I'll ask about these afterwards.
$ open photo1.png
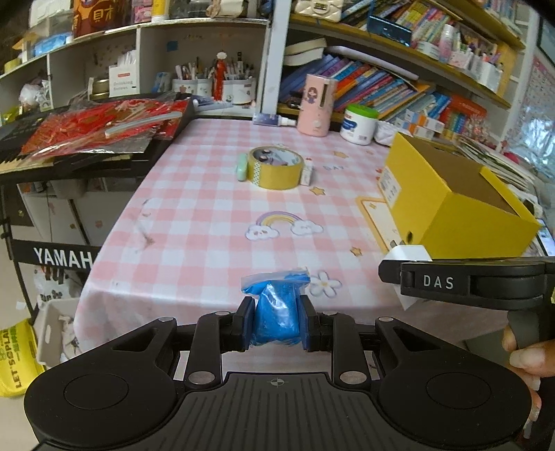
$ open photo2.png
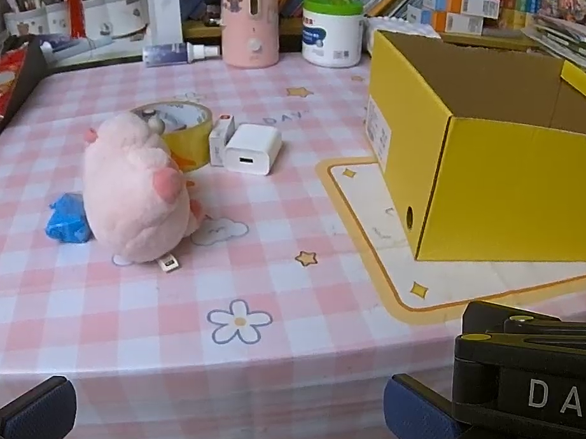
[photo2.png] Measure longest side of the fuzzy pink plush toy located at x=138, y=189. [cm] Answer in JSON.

{"estimate_cm": 11.1}

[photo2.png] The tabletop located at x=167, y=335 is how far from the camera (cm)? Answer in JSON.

{"estimate_cm": 29.5}

